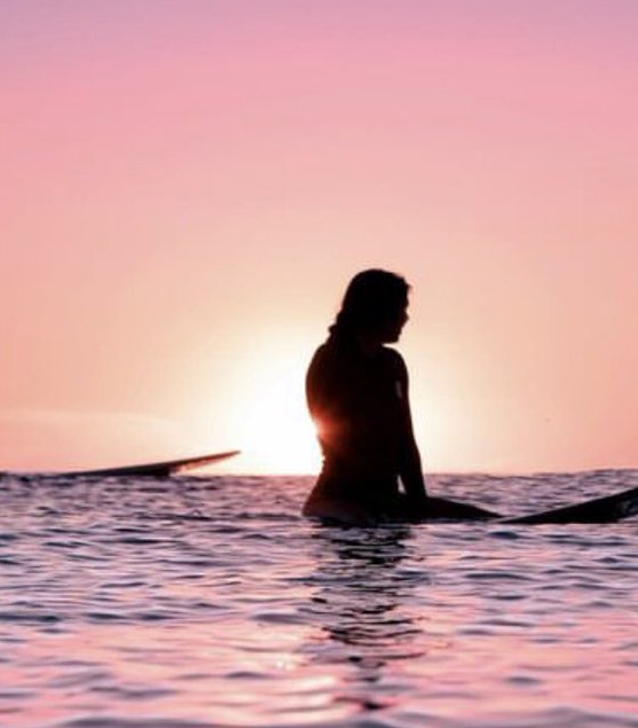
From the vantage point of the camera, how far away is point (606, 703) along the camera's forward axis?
4.24 m

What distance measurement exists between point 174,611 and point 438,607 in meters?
1.18

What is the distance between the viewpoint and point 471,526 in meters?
11.3

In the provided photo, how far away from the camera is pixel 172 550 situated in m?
9.99

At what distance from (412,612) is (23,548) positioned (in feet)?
15.0

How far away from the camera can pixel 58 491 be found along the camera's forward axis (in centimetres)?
1951

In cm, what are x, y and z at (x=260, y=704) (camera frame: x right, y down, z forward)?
(-17, 99, 418)

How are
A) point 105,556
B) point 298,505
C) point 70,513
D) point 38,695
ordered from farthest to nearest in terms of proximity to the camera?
point 298,505, point 70,513, point 105,556, point 38,695

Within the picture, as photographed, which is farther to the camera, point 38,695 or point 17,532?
point 17,532

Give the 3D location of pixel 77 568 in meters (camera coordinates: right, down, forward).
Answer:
(-1.46, 1.23, 8.64)

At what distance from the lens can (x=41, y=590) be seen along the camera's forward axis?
288 inches

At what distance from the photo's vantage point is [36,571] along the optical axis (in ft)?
27.4

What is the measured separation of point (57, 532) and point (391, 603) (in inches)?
227

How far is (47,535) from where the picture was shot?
11.3 m

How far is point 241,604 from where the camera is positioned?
6653 mm

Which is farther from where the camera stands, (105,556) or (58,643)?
(105,556)

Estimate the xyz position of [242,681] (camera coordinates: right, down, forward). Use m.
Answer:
(-0.25, 1.01, 4.57)

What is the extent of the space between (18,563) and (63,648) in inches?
146

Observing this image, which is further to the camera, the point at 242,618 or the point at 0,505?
the point at 0,505

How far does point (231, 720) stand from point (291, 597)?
9.55 feet

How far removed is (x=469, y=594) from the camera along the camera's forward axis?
701 centimetres

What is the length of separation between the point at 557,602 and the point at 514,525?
465 centimetres

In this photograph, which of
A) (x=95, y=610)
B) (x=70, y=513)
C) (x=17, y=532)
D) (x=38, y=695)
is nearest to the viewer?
(x=38, y=695)
